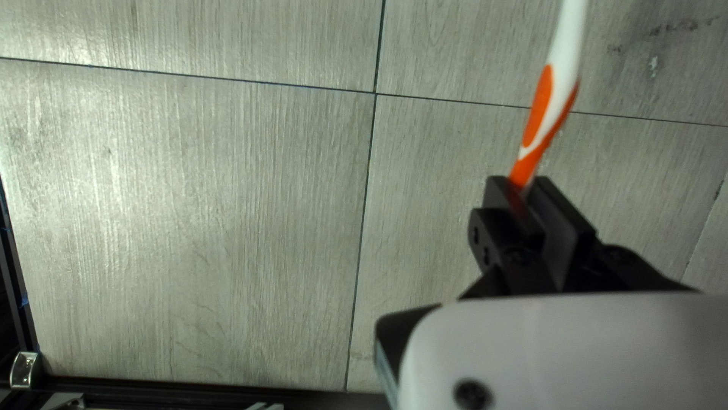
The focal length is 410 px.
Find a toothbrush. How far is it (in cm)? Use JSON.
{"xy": [557, 83], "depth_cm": 11.7}
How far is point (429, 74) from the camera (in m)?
0.318
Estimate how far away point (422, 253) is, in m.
0.374
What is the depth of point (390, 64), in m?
0.315
